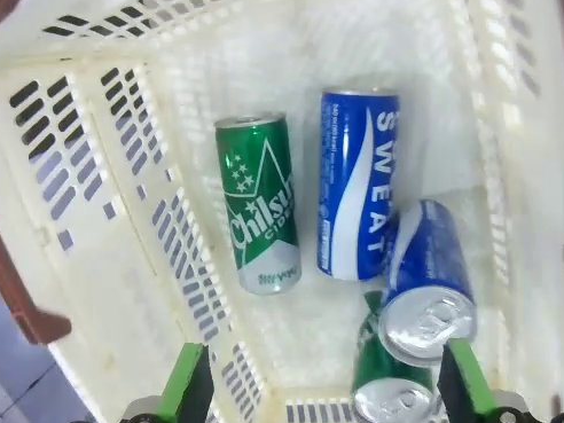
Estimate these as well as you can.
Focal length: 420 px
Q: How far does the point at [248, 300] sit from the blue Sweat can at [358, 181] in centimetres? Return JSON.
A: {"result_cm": 17.6}
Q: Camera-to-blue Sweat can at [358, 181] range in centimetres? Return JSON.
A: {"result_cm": 25.9}
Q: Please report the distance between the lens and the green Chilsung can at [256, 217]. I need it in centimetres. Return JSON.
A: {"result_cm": 28.9}
